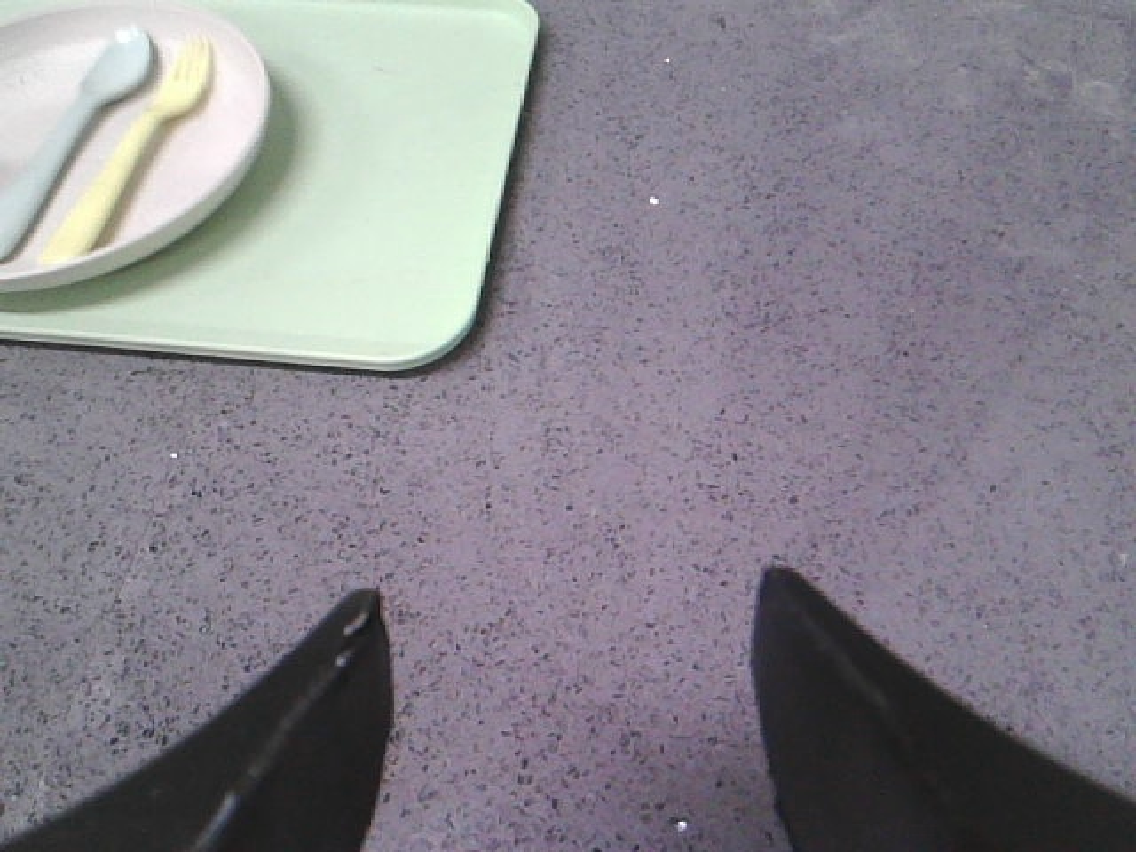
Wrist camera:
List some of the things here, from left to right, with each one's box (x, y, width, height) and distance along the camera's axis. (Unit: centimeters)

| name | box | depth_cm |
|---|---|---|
| white plate | [0, 0, 270, 293] | 43.1 |
| light green tray | [0, 0, 538, 371] | 40.4 |
| light blue spoon | [0, 27, 153, 234] | 45.7 |
| yellow fork | [41, 37, 170, 227] | 45.6 |

